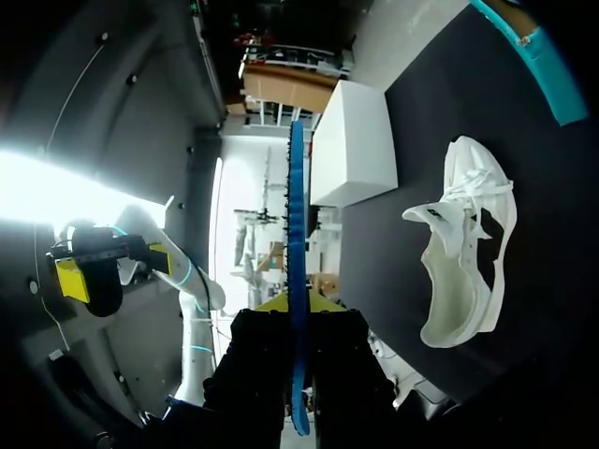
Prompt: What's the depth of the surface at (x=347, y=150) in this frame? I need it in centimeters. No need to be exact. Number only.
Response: 42

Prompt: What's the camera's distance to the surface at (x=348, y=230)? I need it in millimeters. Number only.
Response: 746

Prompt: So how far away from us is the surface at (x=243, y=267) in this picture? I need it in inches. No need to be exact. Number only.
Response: 59

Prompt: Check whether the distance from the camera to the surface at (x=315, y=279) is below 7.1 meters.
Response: Yes

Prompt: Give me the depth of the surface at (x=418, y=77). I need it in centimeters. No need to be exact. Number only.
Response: 31

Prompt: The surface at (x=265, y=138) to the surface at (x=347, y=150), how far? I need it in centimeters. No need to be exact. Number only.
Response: 483

